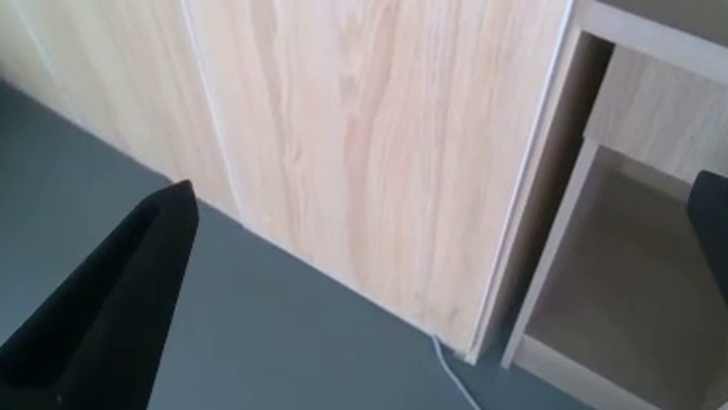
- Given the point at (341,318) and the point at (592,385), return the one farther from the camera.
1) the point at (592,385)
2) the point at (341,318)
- 2
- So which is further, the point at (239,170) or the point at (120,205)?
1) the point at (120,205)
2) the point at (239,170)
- 1
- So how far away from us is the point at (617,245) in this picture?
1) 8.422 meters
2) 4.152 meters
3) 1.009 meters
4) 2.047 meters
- 3
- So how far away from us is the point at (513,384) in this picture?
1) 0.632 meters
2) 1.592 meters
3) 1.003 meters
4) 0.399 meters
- 3
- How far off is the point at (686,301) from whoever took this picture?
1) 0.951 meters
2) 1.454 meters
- 1
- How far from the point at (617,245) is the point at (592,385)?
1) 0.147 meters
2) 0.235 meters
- 2
